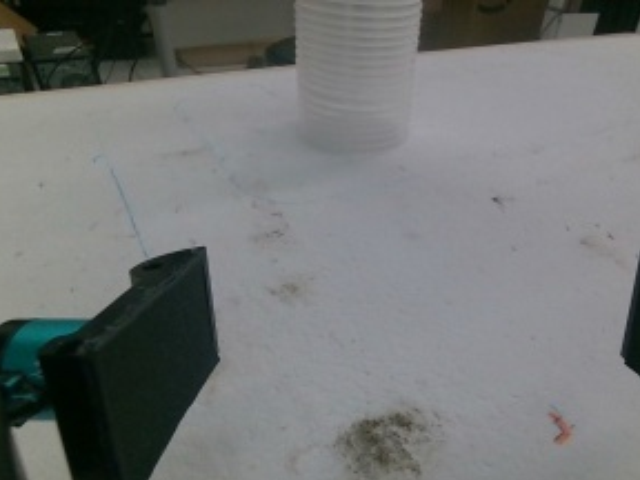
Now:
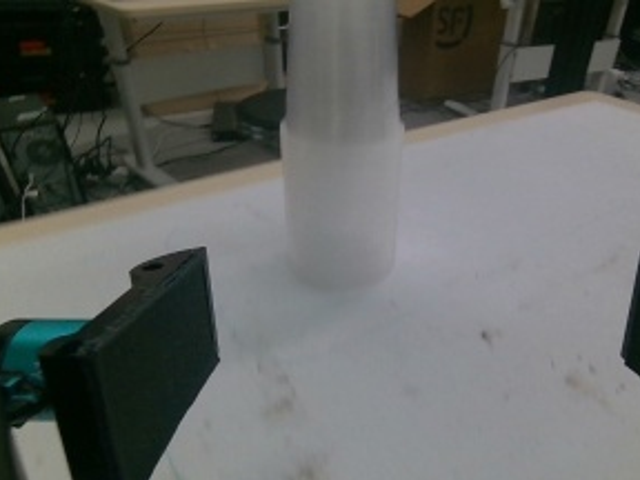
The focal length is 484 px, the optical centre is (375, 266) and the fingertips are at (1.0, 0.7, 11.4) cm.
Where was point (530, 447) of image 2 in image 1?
[534, 290]
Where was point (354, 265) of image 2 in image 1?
[364, 136]
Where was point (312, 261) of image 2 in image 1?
[321, 130]
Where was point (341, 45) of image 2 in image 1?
out of view
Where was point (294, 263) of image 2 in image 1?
[303, 130]
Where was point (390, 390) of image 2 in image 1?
[390, 233]
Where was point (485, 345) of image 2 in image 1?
[496, 208]
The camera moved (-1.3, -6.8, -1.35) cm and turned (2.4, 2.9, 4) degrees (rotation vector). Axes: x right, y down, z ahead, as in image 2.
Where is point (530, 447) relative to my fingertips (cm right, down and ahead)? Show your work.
Same point in image 1: (534, 290)
Lens distortion: small
Corrected for the turn = (534, 290) rotated by (-2.4, -2.9, -4) degrees = (510, 300)
Parallax in y = 300 - 447 = -147 px
Pixels from centre = 300 - 266 = 34 px
Depth = (focal length · move down - pixels from centre · move ahead) / parallax = (484 · (-6.8) - 34 · (-1.35)) / (-147) = (-3291.2 - (-45.9)) / (-147) = -3245.3 / (-147) = 22.1 cm
Right of the camera = (x - centre x) · depth / focal length = (530 - 375) · 22.1 / 484 = 7.1 cm
Down from the camera = (y - centre y) · depth / focal length = (447 - 266) · 22.1 / 484 = 8.3 cm
Offset = (right, down, depth) - fingertips = (7.1, 8.3, 22.1) - (1.0, 0.7, 11.4) = (6.1, 7.6, 10.7) cm
Is that point where the fingertips would close? no
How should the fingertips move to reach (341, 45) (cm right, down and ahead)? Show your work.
Same point in image 1: out of view, so can't triangulate
Estimated depth ≈ 23.1 cm
Right of the camera = (x - centre x) · depth / focal length = (341 - 375) · 23.1 / 484 = -1.6 cm
Down from the camera = (y - centre y) · depth / focal length = (45 - 266) · 23.1 / 484 = -10.5 cm
Offset = (right, down, depth) - fingertips = (-1.6, -10.5, 23.1) - (1.0, 0.7, 11.4) = (-2.6, -11.2, 11.7) cm
Is that point where the fingertips would close? no
